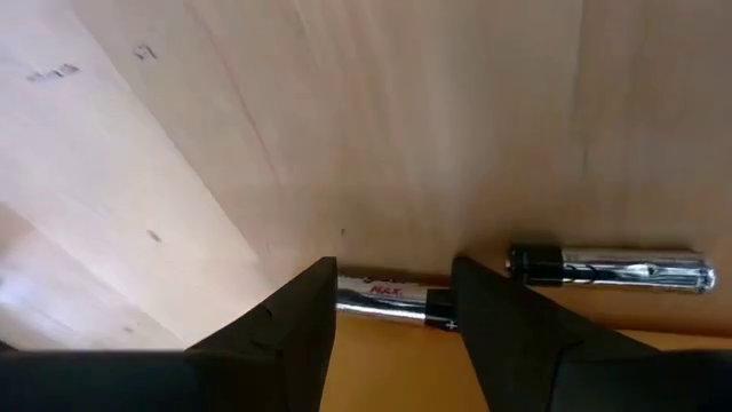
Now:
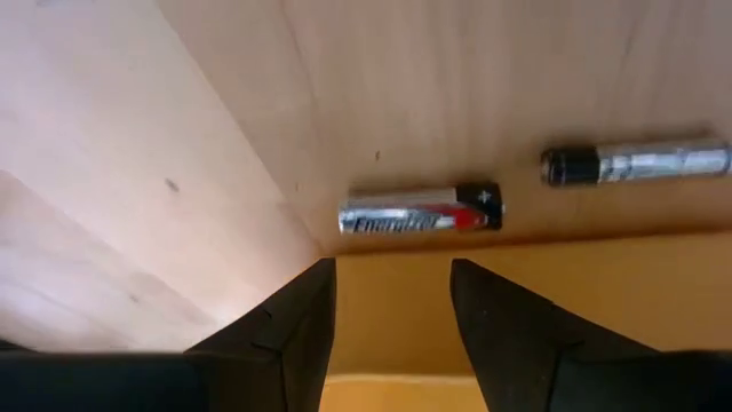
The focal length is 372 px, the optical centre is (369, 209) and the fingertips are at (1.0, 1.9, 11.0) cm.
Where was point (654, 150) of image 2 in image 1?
[624, 258]
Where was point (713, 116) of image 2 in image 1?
[689, 230]
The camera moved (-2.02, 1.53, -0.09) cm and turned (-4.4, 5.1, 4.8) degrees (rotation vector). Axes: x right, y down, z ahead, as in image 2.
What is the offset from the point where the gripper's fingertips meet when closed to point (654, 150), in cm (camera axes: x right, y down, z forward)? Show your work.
In image 1: (624, 258)
Lens distortion: small
Corrected for the turn = (624, 258) rotated by (4.4, -5.1, -4.8) degrees = (579, 208)
Shift in x = 579 − 654 = -75 px
Pixels from centre = 579 − 369 = 210 px
Depth = (focal length × move right − pixels from centre × move ahead) / shift = (372 × (-2.02) − 210 × (-0.09)) / (-75) = (-751.44 − (-18.9)) / (-75) = -732.54 / (-75) = 9.8 cm
Right of the camera = (x − centre x) × depth / focal length = (654 − 369) × 9.8 / 372 = 7.5 cm
Down from the camera = (y − centre y) × depth / focal length = (150 − 209) × 9.8 / 372 = -1.6 cm
From the fingertips = (right, down, depth) − fingertips = (7.5, -1.6, 9.8) − (1.0, 1.9, 11.0) = (6.5, -3.5, -1.2) cm
If I closed now, would that point be between the fingertips? no
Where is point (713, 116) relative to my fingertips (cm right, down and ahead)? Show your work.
In image 1: (689, 230)
Lens distortion: small
Corrected for the turn = (689, 230) rotated by (4.4, -5.1, -4.8) degrees = (635, 177)
Shift in x = 635 − 713 = -78 px
Pixels from centre = 635 − 369 = 266 px
Depth = (focal length × move right − pixels from centre × move ahead) / shift = (372 × (-2.02) − 266 × (-0.09)) / (-78) = (-751.44 − (-23.94)) / (-78) = -727.5 / (-78) = 9.3 cm
Right of the camera = (x − centre x) × depth / focal length = (713 − 369) × 9.3 / 372 = 8.6 cm
Down from the camera = (y − centre y) × depth / focal length = (116 − 209) × 9.3 / 372 = -2.3 cm
From the fingertips = (right, down, depth) − fingertips = (8.6, -2.3, 9.3) − (1.0, 1.9, 11.0) = (7.6, -4.2, -1.7) cm
If I closed now, would that point be between the fingertips? no
